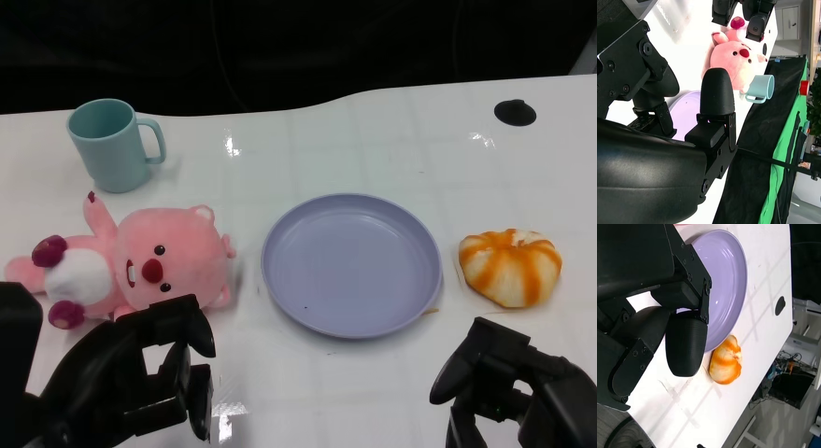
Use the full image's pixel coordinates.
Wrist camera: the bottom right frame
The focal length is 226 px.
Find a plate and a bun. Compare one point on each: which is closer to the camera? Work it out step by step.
Plate: at (726, 276), depth ~ 42.1 cm
Bun: at (726, 362), depth ~ 46.6 cm
Compare the depths: 42.1 < 46.6
Answer: plate
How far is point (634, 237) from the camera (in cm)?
7.4
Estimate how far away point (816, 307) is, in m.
1.026
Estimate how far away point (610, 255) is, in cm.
6.7
